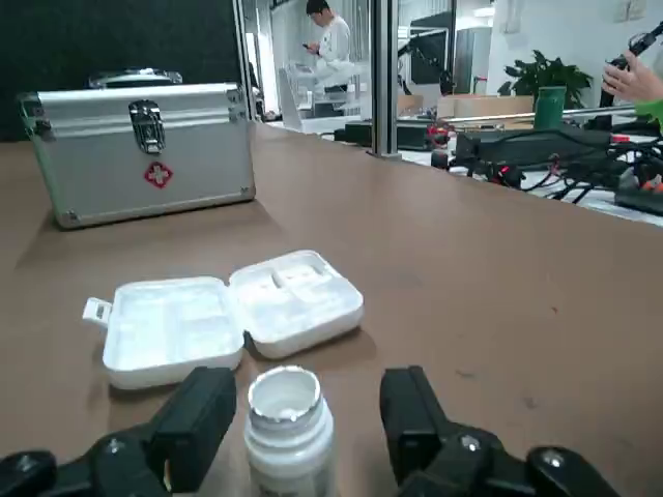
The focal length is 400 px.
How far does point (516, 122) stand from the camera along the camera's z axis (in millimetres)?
1132

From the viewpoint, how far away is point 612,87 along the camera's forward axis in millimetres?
1005

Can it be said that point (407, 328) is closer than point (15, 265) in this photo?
Yes

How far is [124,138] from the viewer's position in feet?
1.563

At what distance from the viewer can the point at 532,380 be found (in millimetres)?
216

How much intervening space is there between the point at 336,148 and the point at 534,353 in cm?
81.3

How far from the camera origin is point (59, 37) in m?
1.459

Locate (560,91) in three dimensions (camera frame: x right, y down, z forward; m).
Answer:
(0.494, -0.352, 0.867)

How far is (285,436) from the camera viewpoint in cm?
13.4

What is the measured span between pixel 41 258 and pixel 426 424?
17.82 inches

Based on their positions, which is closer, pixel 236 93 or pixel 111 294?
pixel 111 294

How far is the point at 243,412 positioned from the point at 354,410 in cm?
5.7

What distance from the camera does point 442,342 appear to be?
0.252 meters

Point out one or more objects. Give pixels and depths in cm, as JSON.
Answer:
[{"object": "table", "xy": [487, 301], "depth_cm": 29.5}]

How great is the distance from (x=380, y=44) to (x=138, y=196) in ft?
1.750

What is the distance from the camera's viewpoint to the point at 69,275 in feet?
1.219

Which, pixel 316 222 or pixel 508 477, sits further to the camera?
pixel 316 222

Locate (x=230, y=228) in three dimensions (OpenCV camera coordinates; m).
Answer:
(-0.124, -0.029, 0.476)
